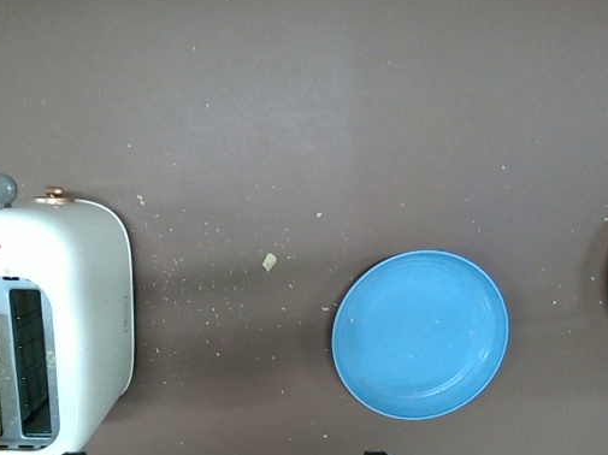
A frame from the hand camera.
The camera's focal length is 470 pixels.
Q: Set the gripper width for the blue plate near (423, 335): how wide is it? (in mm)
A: Around 199 millimeters, I'd say.
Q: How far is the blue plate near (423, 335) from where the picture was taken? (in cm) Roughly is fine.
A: Roughly 54 centimeters.
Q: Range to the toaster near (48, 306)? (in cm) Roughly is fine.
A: About 37 centimeters.
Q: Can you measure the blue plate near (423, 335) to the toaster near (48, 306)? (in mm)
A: That's roughly 398 millimeters.
